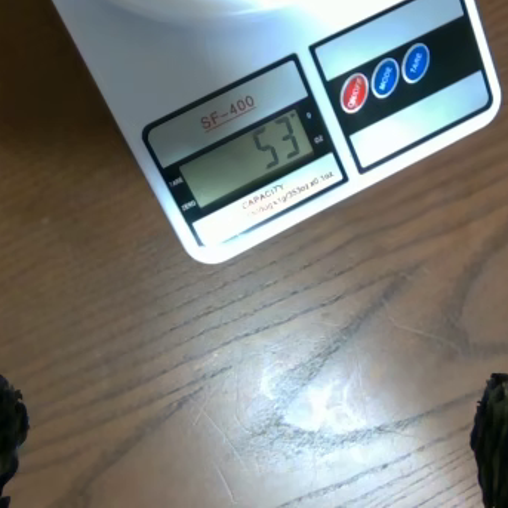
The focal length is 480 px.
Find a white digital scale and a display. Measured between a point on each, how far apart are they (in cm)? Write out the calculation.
White digital scale: pixel (289, 83), depth ≈ 18.7 cm
Display: pixel (259, 154), depth ≈ 19.1 cm
Difference across the image ≈ 2.9 cm
Depth difference = 19.1 - 18.7 = 0.4 cm
Total distance = √(difference across the image² + depth difference²) = √(2.9² + 0.4²) = 2.9 cm
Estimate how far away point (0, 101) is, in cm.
19.3
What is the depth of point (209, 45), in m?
0.179
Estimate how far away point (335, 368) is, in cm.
22.7
